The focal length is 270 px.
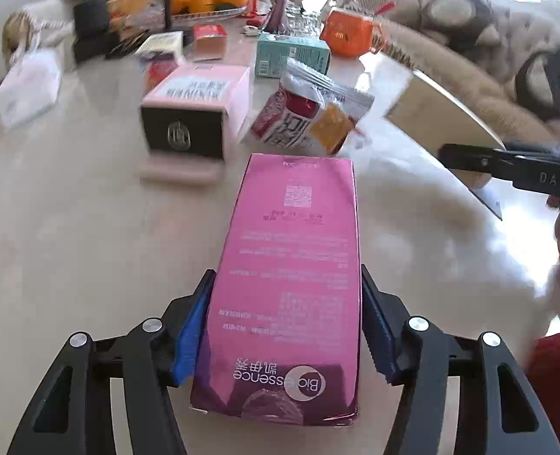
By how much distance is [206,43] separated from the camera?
0.953 feet

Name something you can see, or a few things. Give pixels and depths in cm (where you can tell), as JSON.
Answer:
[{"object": "glossy pink Bioessence box", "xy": [292, 232], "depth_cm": 11.2}, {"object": "pale table", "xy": [47, 232]}]

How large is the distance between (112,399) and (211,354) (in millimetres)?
67

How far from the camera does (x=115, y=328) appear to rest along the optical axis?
108 mm

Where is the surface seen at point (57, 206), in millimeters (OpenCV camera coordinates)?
(-163, -12, 143)

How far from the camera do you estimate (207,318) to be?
9.2cm

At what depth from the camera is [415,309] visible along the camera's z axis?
13.3 cm

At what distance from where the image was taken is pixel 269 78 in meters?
0.280

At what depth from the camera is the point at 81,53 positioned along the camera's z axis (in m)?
0.298

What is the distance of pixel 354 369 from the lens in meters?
0.079

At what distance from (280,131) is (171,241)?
10.5 cm

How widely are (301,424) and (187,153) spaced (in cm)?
17.0

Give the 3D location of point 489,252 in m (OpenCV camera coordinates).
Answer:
(0.166, 0.023, 0.163)

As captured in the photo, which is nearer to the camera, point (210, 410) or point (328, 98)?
point (210, 410)

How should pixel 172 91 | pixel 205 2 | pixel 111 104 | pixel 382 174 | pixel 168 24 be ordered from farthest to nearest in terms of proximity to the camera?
pixel 205 2 → pixel 168 24 → pixel 111 104 → pixel 382 174 → pixel 172 91

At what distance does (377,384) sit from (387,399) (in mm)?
10

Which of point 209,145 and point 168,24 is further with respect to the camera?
point 168,24

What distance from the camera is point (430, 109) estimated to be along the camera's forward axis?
6.39 inches
